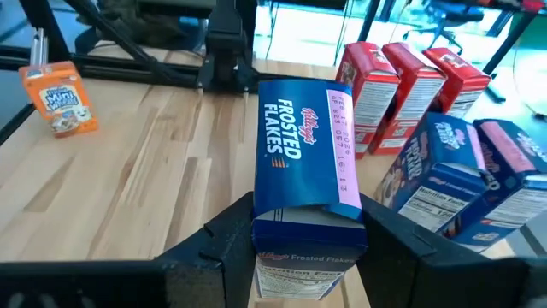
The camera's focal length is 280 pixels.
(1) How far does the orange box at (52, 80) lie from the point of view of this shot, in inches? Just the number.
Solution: 17.4
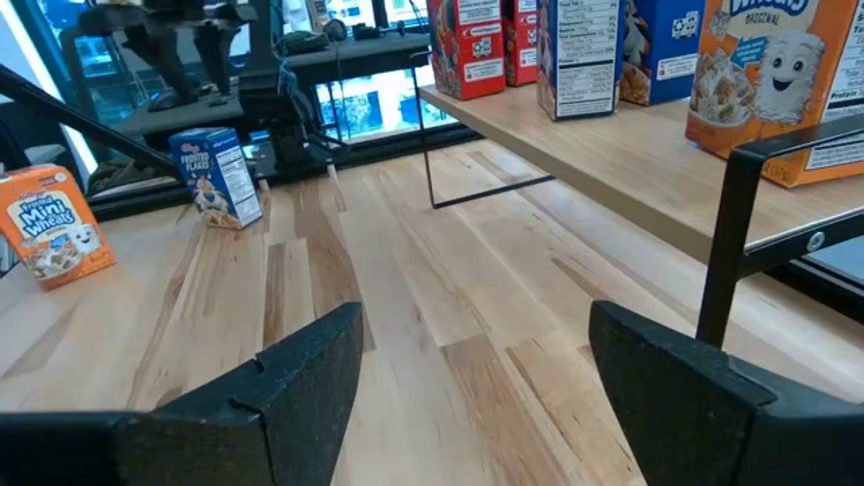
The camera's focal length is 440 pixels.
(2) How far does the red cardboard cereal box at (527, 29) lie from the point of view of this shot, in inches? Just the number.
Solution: 15.2
